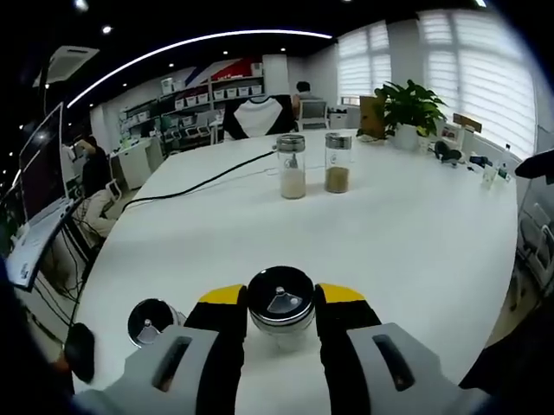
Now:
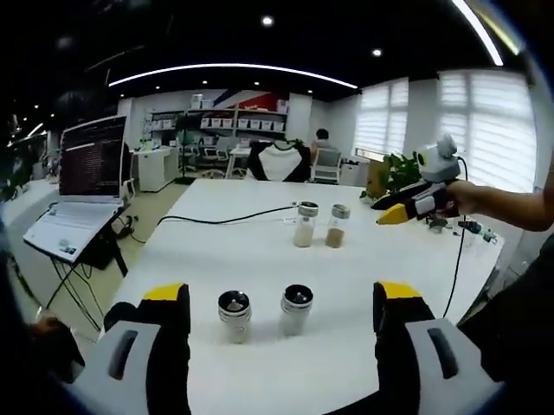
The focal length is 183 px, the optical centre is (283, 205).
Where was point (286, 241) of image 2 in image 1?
[273, 195]
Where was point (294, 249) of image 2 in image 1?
[284, 203]
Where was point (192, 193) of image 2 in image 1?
[163, 170]
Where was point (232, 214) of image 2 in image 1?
[203, 179]
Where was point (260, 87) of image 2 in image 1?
[230, 56]
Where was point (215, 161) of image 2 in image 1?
[198, 138]
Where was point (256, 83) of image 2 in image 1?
[225, 52]
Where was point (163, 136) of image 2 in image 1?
[142, 129]
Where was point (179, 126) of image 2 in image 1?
[153, 115]
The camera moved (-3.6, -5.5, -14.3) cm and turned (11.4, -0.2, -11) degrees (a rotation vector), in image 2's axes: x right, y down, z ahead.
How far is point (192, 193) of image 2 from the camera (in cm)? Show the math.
Match in image 1: (163, 170)
Lens distortion: too large to triangulate
Estimated depth ~ 83.9 cm
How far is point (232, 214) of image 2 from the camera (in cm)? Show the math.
Match in image 1: (203, 179)
Lens distortion: too large to triangulate
Estimated depth ~ 66.4 cm
